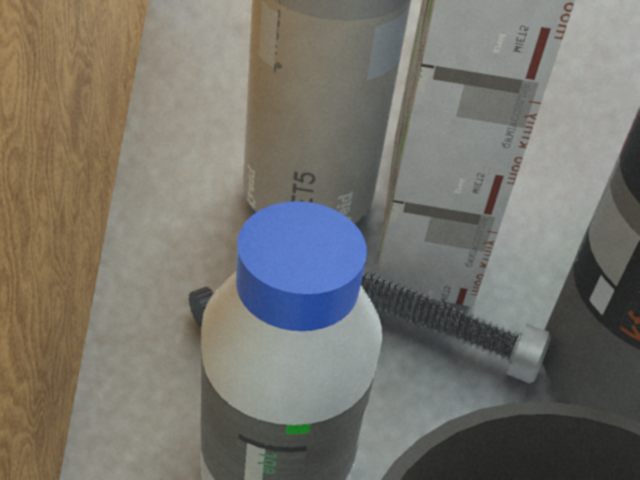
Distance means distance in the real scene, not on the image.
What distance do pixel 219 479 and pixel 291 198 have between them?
0.385 ft

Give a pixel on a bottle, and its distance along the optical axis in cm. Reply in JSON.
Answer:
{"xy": [288, 350], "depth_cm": 20.9}

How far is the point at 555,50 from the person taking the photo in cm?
25.2

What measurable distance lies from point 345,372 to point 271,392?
0.060 ft

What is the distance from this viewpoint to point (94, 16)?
0.293 metres

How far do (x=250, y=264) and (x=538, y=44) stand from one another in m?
0.109

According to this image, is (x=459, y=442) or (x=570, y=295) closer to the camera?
(x=459, y=442)

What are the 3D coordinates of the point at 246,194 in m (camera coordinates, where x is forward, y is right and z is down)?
(0.352, -0.029, -0.018)

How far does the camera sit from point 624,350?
0.899 feet

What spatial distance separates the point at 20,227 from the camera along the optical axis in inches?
8.02

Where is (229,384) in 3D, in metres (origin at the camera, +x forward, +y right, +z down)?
(0.217, -0.022, 0.035)

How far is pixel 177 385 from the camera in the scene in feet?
0.962

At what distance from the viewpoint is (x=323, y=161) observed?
1.045ft

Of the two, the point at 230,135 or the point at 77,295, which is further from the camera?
the point at 230,135

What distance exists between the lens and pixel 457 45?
255mm

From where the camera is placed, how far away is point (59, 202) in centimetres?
24.8

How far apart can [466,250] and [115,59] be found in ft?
0.502

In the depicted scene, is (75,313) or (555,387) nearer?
(75,313)
